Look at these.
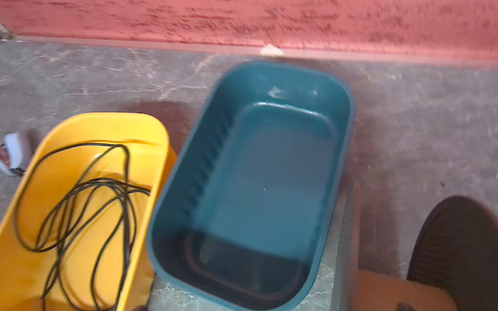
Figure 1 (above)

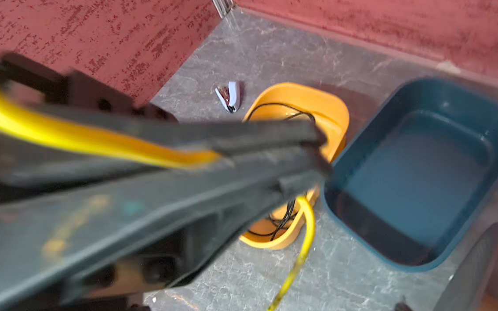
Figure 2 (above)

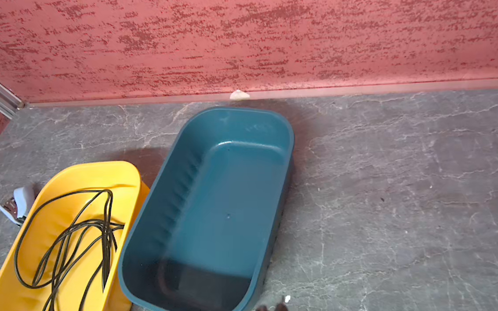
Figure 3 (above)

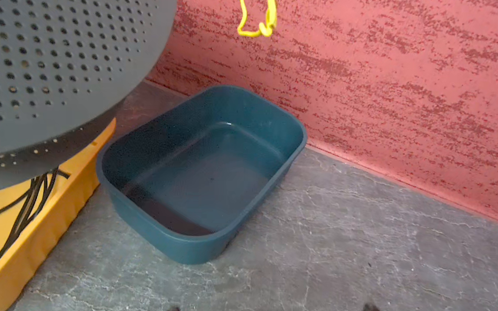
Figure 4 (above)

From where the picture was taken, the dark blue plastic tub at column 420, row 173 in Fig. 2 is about 413 mm away.
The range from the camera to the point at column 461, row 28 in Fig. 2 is 437 mm.
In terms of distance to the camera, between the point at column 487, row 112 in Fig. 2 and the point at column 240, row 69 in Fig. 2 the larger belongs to the point at column 240, row 69 in Fig. 2.
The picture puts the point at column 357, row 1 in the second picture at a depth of 529 mm.
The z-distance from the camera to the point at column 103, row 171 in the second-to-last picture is 446 mm.
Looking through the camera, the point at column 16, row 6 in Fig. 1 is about 563 mm away.
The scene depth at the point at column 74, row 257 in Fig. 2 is 65 mm.
